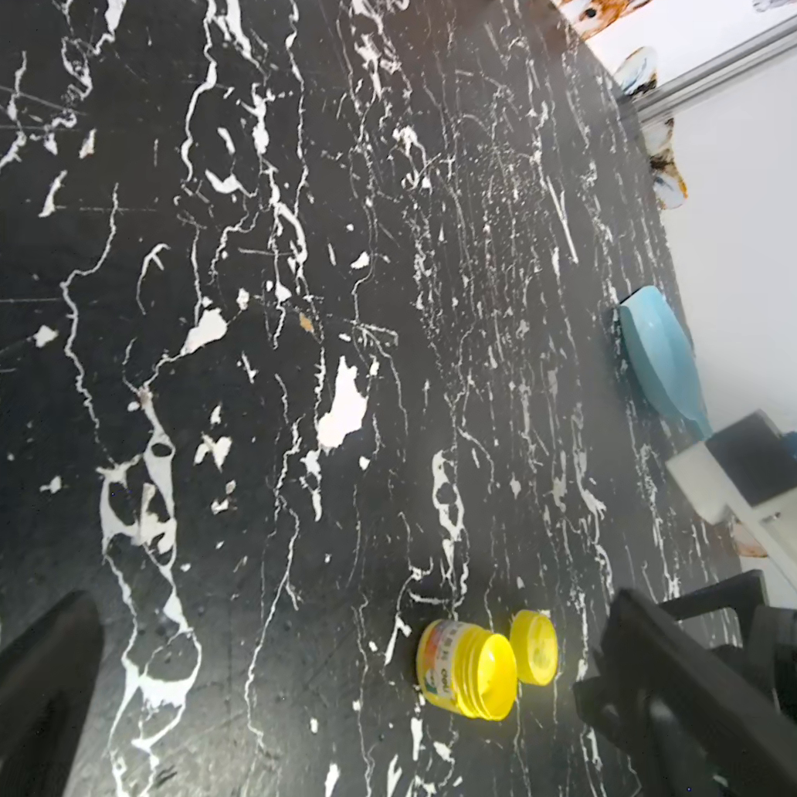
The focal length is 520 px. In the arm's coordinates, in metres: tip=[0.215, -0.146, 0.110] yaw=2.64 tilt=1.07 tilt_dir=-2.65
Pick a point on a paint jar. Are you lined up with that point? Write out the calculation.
Paint jar: pixel (466, 659)
Spot straight below the gripper: (133, 583)
Error right in the image ≈ 0.132 m
Error up in the image ≈ -0.033 m
Image right, in the arm's axes = (cos(yaw), sin(yaw)) = (cos(2.64), sin(2.64)) = (-0.877, 0.481)
Image up, in the arm's axes = (-sin(yaw), cos(yaw)) = (-0.481, -0.877)
Move = error right · image right + error up · image up = 0.132 · (-0.877, 0.481) + (-0.033) · (-0.481, -0.877) = (-0.100, 0.092) m
New position = tip + move = (0.215, -0.146) + (-0.100, 0.092) = (0.115, -0.054) m
Distance to move = √((-0.100)² + 0.092²) = 0.136 m
Lined up (within 0.02 m)? 0.136 ≥ 0.02, so no
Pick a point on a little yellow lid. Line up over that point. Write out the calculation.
Little yellow lid: pixel (534, 633)
Spot straight below the gripper: (133, 583)
Error right in the image ≈ 0.215 m
Error up in the image ≈ -0.035 m
Image right, in the arm's axes = (cos(yaw), sin(yaw)) = (cos(2.64), sin(2.64)) = (-0.877, 0.481)
Image up, in the arm's axes = (-sin(yaw), cos(yaw)) = (-0.481, -0.877)
Move = error right · image right + error up · image up = 0.215 · (-0.877, 0.481) + (-0.035) · (-0.481, -0.877) = (-0.172, 0.134) m
New position = tip + move = (0.215, -0.146) + (-0.172, 0.134) = (0.043, -0.012) m
Distance to move = √((-0.172)² + 0.134²) = 0.218 m
Already lined up (within 0.02 m)? 0.218 ≥ 0.02, so no
